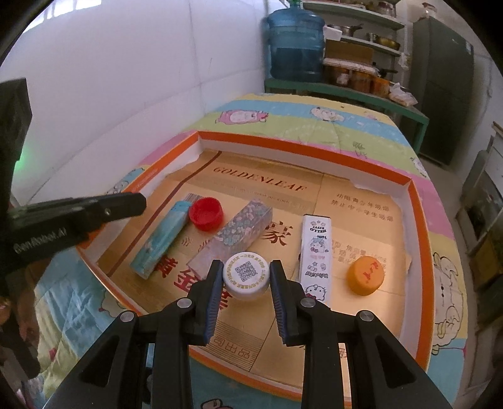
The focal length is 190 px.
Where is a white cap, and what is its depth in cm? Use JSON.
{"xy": [247, 270], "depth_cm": 11.5}
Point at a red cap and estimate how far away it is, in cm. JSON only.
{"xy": [205, 212], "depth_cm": 17.7}
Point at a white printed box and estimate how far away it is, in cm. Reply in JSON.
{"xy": [315, 269], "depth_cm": 12.9}
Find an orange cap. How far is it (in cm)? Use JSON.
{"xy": [365, 273], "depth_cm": 12.1}
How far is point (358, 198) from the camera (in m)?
0.190
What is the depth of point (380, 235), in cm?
15.5
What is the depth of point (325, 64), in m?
0.641
